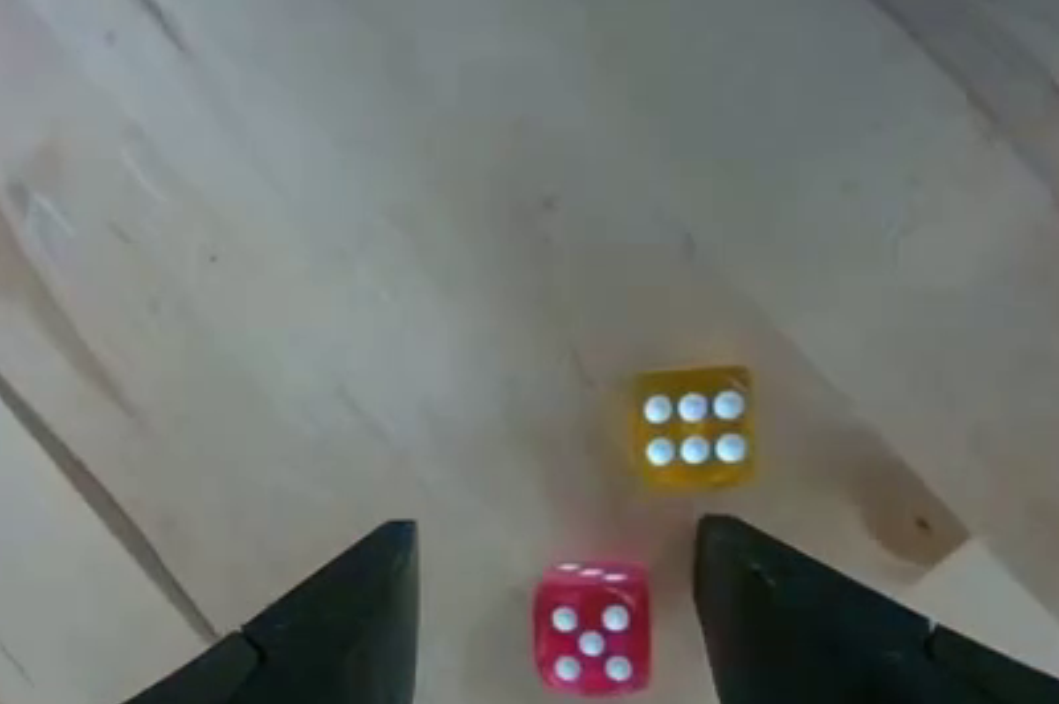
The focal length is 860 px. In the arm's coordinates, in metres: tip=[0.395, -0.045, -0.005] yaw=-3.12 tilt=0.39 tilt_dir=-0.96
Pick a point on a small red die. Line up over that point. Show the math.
Small red die: pixel (594, 633)
Going straight down, the gripper lands at: (580, 564)
Error right in the image ≈ 0.003 m
Error up in the image ≈ -0.007 m
Image right, in the arm's axes = (cos(yaw), sin(yaw)) = (cos(-3.12), sin(-3.12)) = (-1.000, -0.022)
Image up, in the arm's axes = (-sin(yaw), cos(yaw)) = (0.022, -1.000)
Move = error right · image right + error up · image up = 0.003 · (-1.000, -0.022) + (-0.007) · (0.022, -1.000) = (-0.003, 0.007) m
Goal = tip + move = (0.395, -0.045) + (-0.003, 0.007) = (0.392, -0.038) m
Distance to move = √((-0.003)² + 0.007²) = 0.008 m
Lined up to begin with (within 0.02 m)? 0.008 < 0.02, so yes
